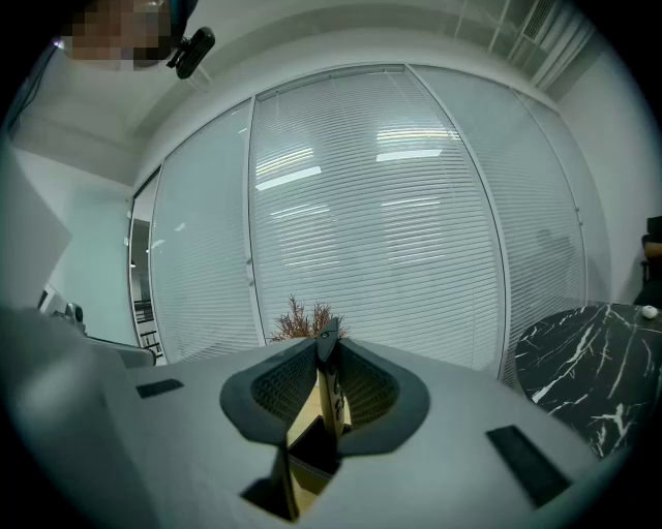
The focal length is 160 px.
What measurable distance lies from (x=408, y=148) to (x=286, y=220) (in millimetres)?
647

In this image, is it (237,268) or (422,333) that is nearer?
(422,333)

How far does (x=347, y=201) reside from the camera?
613 millimetres

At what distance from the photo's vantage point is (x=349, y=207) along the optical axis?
61.0 cm

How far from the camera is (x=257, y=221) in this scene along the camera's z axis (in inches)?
27.07

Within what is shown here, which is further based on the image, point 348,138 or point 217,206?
point 217,206

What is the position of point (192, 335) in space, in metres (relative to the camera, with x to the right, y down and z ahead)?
(-0.860, 0.454, 0.734)

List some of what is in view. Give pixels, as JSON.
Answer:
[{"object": "remote control", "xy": [332, 384]}]

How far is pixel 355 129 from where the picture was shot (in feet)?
2.046

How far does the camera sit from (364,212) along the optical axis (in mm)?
598

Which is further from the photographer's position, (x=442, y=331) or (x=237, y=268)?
(x=237, y=268)

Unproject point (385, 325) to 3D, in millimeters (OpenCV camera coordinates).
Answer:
(210, 245, 561)

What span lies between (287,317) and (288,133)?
0.906 metres

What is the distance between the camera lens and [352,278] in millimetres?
594

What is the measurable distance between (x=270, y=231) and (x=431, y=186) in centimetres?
72.7

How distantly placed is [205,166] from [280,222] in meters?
0.799

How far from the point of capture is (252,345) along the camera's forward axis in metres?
0.652

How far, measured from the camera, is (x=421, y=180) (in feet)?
1.833
